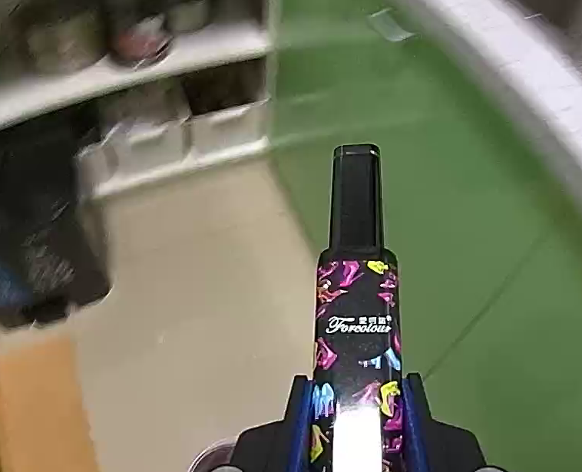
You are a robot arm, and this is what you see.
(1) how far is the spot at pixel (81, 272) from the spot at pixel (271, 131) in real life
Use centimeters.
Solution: ~63 centimeters
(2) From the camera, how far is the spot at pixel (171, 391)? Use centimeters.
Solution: ~101 centimeters
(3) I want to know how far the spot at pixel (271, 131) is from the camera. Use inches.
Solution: ~51 inches
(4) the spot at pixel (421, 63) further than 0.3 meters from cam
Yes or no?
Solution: yes
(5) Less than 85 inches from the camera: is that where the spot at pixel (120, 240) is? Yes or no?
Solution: yes
